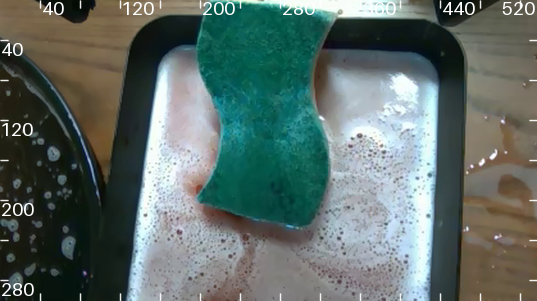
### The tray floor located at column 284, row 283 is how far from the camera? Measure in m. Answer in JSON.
{"answer_m": 0.243}

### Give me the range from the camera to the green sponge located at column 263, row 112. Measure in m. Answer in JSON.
{"answer_m": 0.226}

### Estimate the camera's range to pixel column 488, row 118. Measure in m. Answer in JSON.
{"answer_m": 0.245}

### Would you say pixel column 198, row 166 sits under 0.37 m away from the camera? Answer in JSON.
{"answer": true}

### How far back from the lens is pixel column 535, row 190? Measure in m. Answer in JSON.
{"answer_m": 0.235}

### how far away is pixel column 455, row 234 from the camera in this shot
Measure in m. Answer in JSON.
{"answer_m": 0.228}

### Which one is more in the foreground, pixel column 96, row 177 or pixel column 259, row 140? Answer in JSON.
{"answer": "pixel column 259, row 140"}

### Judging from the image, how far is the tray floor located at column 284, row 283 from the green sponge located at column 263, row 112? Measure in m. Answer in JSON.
{"answer_m": 0.101}

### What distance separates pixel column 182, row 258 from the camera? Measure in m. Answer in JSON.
{"answer_m": 0.253}

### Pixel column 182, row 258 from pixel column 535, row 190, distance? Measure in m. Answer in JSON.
{"answer_m": 0.208}

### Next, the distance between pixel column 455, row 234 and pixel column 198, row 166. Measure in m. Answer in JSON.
{"answer_m": 0.154}

